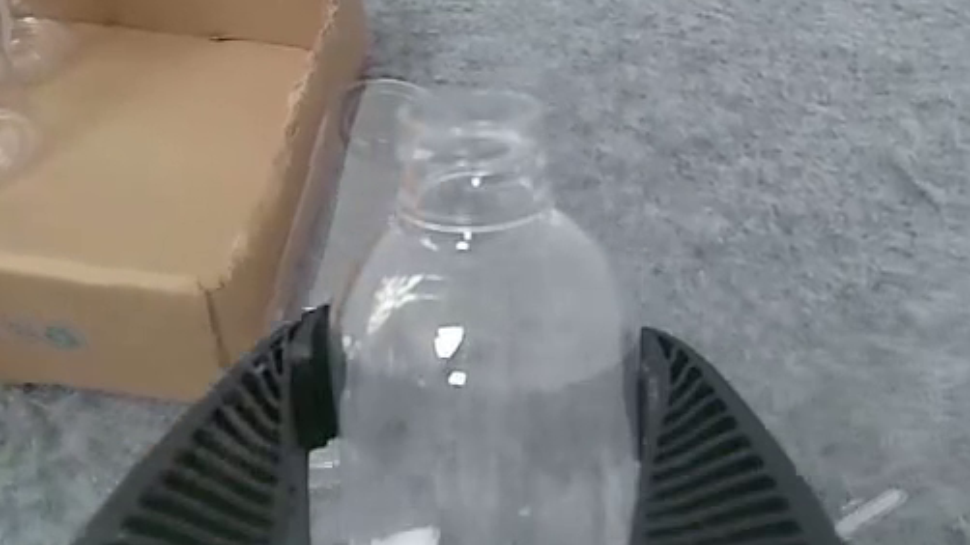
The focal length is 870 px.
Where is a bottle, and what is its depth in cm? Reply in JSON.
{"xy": [489, 447], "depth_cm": 12.1}
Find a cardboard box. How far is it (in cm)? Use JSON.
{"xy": [159, 155], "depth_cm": 29.2}
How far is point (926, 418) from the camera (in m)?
0.246
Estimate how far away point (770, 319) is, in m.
0.265
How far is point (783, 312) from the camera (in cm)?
26.8
